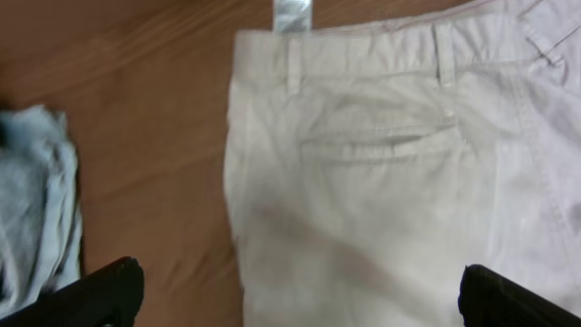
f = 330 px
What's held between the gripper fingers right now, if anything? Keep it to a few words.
nothing, the fingers are open
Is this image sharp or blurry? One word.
Blurry
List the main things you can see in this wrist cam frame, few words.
beige garment, light blue fabric, brown surface, black gripper tips
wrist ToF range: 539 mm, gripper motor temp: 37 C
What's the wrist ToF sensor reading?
The wrist ToF sensor reads 539 mm.
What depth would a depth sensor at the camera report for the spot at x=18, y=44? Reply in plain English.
It's 0.335 meters away.
